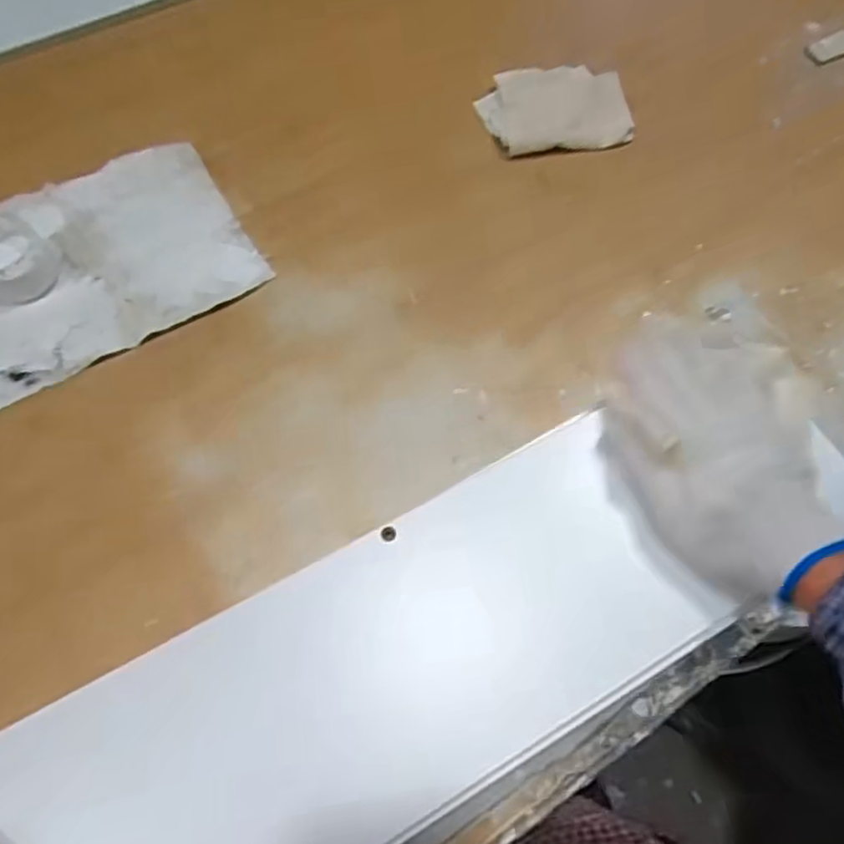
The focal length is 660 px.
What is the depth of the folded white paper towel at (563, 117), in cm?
71.3
